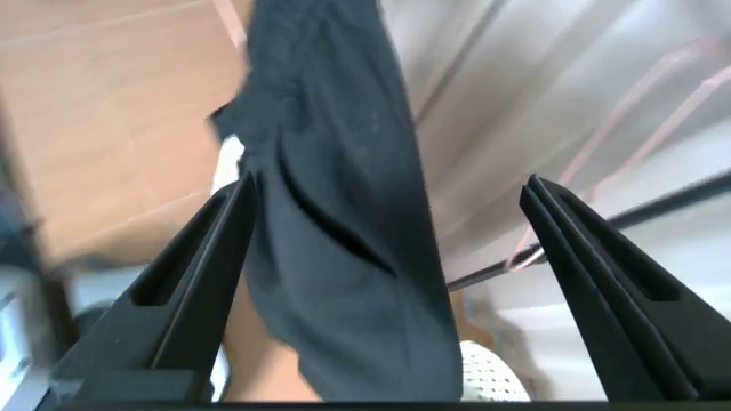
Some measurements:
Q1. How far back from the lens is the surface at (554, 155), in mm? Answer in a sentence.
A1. From the viewpoint of this photo, the surface at (554, 155) is 836 millimeters away.

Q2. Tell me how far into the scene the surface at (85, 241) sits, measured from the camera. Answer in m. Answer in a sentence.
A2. The surface at (85, 241) is at a depth of 1.136 meters.

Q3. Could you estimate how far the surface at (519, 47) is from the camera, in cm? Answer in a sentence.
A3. From the lens, the surface at (519, 47) is about 75.0 centimeters away.

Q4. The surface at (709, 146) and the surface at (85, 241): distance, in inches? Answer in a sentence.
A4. Taking depth into account, the surface at (709, 146) and the surface at (85, 241) are 59.1 inches apart.

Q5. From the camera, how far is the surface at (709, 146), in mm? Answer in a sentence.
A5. The distance from the camera to the surface at (709, 146) is 541 millimeters.

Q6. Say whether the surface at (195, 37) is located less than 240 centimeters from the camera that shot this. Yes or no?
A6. yes

